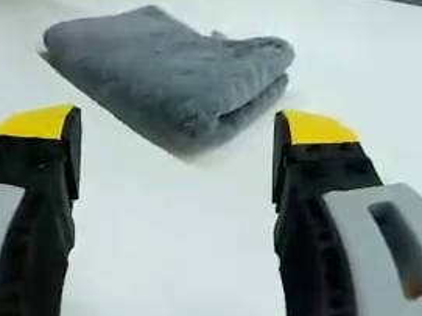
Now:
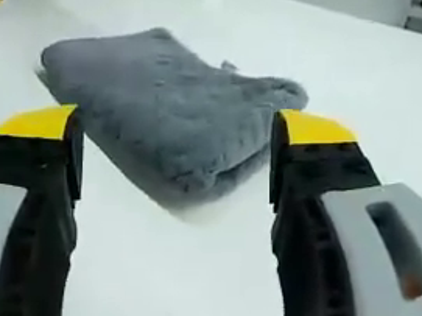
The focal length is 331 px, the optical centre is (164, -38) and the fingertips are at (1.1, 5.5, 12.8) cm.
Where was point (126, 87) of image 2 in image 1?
[127, 57]
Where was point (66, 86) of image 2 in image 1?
[70, 60]
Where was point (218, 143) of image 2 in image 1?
[218, 91]
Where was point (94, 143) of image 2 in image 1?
[102, 106]
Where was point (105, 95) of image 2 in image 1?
[108, 65]
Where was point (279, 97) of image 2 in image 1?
[268, 53]
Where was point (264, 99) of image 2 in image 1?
[254, 55]
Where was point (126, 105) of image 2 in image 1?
[129, 71]
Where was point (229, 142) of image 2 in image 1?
[228, 89]
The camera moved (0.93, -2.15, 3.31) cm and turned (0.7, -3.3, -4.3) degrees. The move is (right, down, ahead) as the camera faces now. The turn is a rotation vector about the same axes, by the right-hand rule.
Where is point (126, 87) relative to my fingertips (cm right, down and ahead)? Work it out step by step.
Same point in image 1: (127, 57)
Lens distortion: too large to triangulate
Estimated depth: about 29.7 cm
Right of the camera: about -3.5 cm
Down from the camera: about 12.0 cm
From the fingertips = (right, down, depth) - fingertips = (-3.5, 12.0, 29.7) - (1.1, 5.5, 12.8) = (-4.6, 6.5, 16.9) cm
Is that point where the fingertips would close? no
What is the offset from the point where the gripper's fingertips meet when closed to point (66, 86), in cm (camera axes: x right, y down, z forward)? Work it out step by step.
Same point in image 1: (70, 60)
Lens distortion: too large to triangulate
Estimated depth: about 30.1 cm
Right of the camera: about -9.7 cm
Down from the camera: about 12.3 cm
From the fingertips = (right, down, depth) - fingertips = (-9.7, 12.3, 30.1) - (1.1, 5.5, 12.8) = (-10.8, 6.8, 17.3) cm
Is that point where the fingertips would close? no
